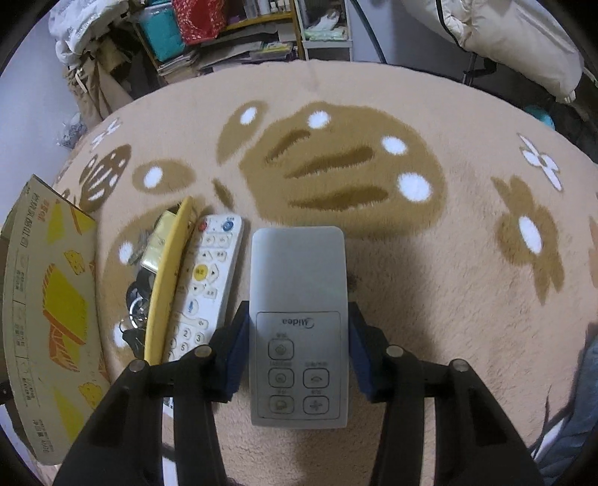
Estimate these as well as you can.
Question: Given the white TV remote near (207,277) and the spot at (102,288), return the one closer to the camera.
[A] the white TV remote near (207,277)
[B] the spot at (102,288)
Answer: A

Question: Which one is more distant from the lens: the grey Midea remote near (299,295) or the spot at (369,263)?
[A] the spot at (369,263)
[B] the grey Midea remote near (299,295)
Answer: A

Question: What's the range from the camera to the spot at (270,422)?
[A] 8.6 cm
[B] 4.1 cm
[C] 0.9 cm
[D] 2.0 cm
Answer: A

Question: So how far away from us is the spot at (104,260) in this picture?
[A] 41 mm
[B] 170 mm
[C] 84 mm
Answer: B

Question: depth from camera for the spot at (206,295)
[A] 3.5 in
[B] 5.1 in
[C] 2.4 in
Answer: B

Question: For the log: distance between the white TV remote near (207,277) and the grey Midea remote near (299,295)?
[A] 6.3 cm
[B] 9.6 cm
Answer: A

